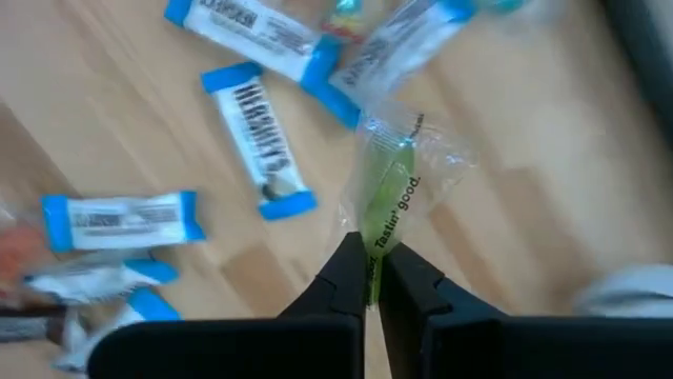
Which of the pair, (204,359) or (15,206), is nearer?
(204,359)

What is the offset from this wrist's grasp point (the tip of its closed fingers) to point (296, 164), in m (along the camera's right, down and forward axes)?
(-0.040, -0.034, 0.100)

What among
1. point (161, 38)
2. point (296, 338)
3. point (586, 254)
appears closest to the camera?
point (296, 338)

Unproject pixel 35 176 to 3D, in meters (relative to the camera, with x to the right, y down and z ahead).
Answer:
(-0.197, -0.008, 0.215)

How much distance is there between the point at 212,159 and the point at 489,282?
0.634ft

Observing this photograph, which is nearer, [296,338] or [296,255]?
[296,338]

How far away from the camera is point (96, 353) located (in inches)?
1.39

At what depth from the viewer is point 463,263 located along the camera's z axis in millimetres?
220

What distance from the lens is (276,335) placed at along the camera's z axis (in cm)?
3.4

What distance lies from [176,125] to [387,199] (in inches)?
6.63

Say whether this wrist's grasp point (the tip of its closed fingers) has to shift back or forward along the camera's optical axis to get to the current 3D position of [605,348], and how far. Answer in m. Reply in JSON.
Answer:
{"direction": "back", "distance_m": 0.074}

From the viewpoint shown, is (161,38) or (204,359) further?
(161,38)

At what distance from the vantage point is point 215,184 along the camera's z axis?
21.3 centimetres

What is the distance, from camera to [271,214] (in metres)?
0.211

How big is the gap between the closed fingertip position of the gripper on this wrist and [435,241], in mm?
119

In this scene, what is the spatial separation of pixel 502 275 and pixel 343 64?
16.5cm

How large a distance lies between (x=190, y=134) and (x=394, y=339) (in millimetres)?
180

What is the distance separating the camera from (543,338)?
0.035m

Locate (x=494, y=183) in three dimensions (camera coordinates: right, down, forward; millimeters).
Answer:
(92, -4, 209)

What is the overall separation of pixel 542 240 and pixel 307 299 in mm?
201

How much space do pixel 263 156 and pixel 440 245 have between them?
123 mm

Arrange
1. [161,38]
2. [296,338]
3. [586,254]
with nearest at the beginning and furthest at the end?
[296,338] < [161,38] < [586,254]

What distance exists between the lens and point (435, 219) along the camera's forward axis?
0.704ft

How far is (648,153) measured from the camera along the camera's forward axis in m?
0.203

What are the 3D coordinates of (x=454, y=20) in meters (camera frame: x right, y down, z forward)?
(0.057, -0.087, 0.175)

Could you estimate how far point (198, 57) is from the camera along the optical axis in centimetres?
19.8

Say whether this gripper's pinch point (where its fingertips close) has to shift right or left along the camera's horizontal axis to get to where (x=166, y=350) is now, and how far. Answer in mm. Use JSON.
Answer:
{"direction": "left", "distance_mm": 29}
